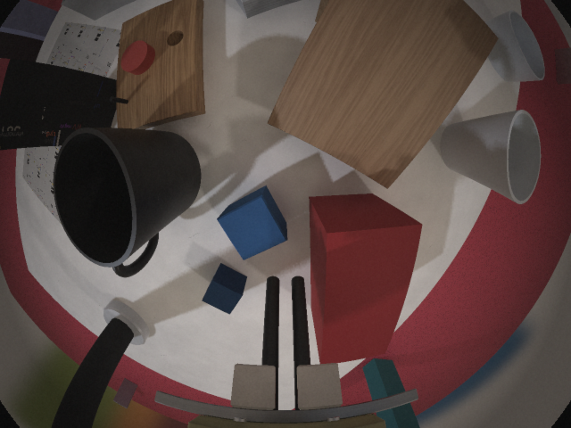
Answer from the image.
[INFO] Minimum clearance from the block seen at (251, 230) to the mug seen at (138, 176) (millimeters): 33 mm
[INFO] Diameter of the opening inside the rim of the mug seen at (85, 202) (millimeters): 85 mm
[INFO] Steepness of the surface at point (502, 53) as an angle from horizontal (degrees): 88°
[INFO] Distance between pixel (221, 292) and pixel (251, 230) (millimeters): 79 mm
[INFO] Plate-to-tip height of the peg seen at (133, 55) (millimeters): 14 mm
